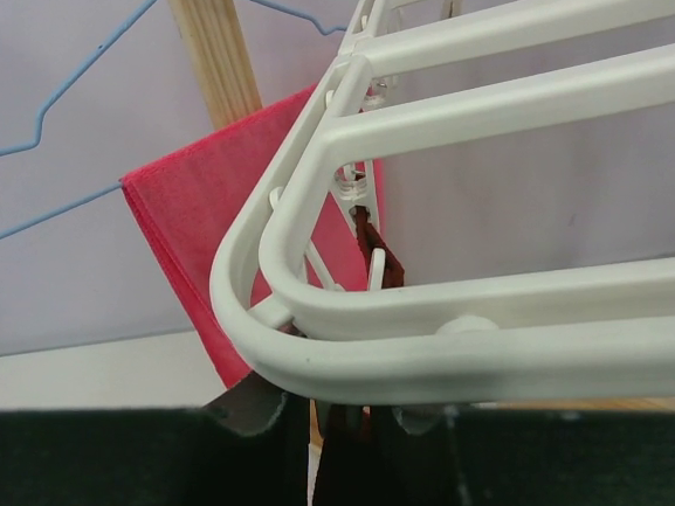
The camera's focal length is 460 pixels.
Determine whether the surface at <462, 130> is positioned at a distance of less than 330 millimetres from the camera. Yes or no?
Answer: Yes.
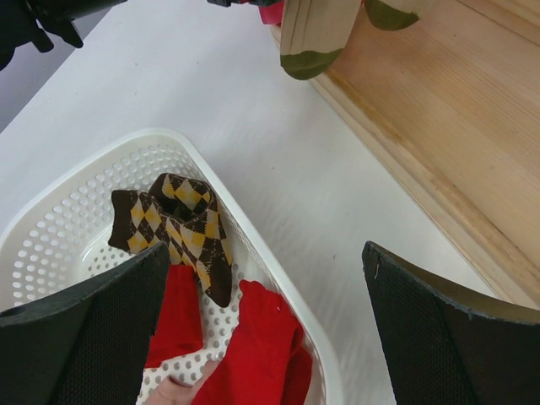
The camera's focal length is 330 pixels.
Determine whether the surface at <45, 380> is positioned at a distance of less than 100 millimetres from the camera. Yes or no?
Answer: Yes.
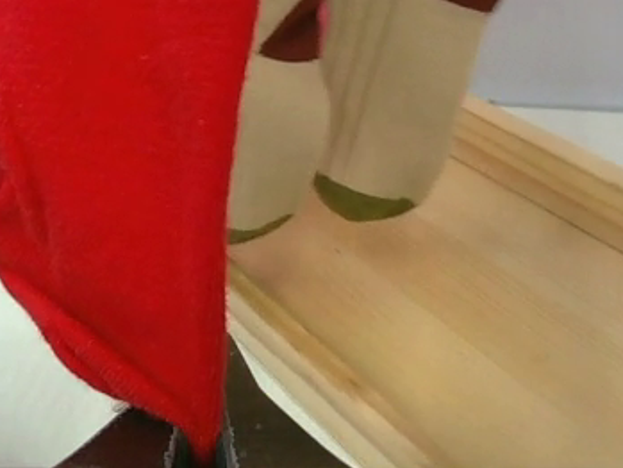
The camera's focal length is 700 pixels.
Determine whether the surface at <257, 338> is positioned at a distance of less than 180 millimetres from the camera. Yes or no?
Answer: No.
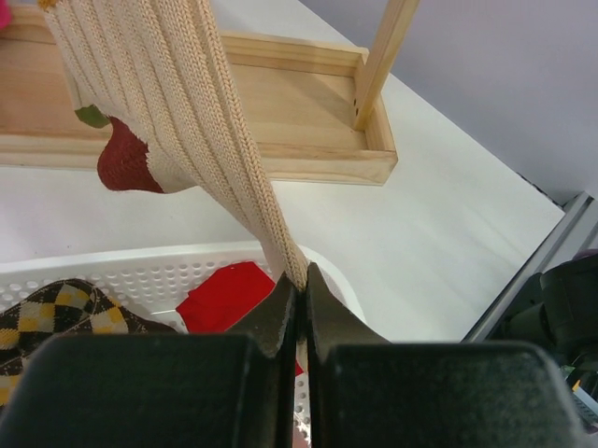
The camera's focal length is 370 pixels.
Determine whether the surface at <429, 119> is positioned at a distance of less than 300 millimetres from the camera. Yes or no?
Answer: No.
